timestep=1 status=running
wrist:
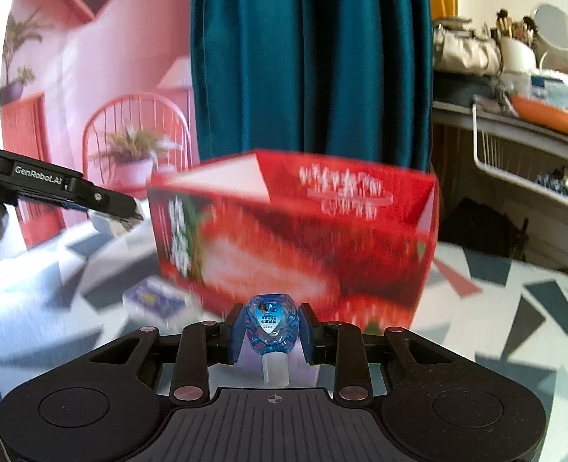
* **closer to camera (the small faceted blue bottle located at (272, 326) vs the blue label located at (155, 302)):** The small faceted blue bottle
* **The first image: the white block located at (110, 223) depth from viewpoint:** 20.2 cm
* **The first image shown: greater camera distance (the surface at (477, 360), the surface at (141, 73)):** The surface at (141, 73)
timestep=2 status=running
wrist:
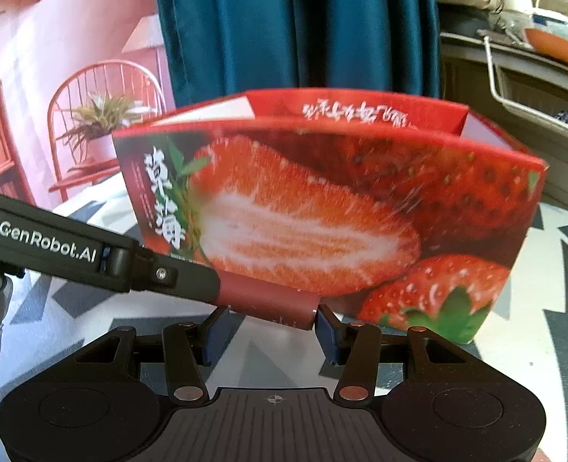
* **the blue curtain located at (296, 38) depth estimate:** 38.1 cm
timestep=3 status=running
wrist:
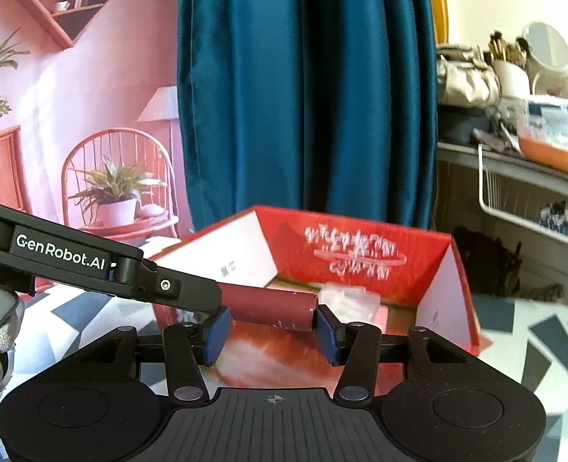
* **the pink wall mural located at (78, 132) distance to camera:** 69.7 cm
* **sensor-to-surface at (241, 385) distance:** 24.2 cm
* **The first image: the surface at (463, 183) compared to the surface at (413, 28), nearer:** The surface at (413, 28)
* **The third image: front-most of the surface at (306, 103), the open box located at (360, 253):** The open box located at (360, 253)
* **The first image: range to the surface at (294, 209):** 20.9 cm
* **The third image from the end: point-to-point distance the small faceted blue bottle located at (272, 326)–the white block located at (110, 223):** 16.4 cm
